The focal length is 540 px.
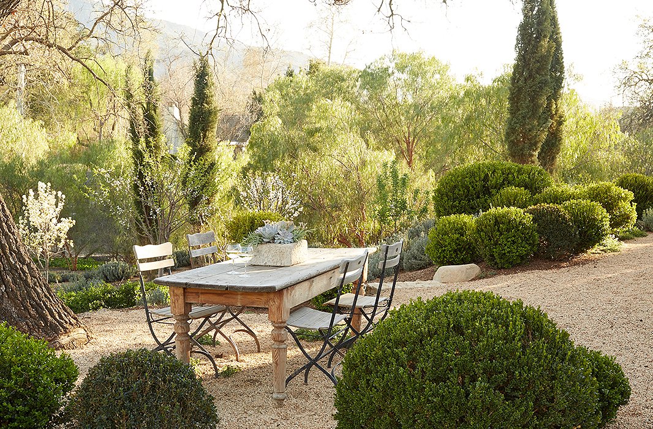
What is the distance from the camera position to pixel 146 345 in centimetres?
489

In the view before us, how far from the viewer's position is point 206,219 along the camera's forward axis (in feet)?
44.6

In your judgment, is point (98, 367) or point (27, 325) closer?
point (98, 367)

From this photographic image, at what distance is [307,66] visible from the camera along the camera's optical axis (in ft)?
79.6

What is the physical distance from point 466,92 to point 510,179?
353 inches

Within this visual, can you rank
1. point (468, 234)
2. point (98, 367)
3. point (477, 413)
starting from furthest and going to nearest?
point (468, 234) > point (98, 367) > point (477, 413)

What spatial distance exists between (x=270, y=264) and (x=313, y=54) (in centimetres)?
2311

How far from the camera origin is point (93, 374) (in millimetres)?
2598

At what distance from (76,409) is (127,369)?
11.3 inches

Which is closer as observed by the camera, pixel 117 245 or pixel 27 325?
pixel 27 325

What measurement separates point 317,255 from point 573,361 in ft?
9.08

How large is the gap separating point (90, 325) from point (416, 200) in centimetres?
934

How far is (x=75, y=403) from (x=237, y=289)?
45.0 inches

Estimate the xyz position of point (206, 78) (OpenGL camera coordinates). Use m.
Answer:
(-2.90, 3.30, -13.16)

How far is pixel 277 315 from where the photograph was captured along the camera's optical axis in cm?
349

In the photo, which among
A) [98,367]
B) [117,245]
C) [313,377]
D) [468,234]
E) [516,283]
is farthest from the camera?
[117,245]

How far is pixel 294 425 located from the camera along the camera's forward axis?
323cm

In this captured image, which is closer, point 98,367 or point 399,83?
point 98,367

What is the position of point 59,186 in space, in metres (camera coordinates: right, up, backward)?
(-6.82, 0.71, -13.89)

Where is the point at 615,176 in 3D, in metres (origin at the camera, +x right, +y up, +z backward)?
(7.84, 1.04, -14.76)

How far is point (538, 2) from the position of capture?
12523 millimetres

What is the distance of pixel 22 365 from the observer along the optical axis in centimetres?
278

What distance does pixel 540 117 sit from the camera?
1259 cm
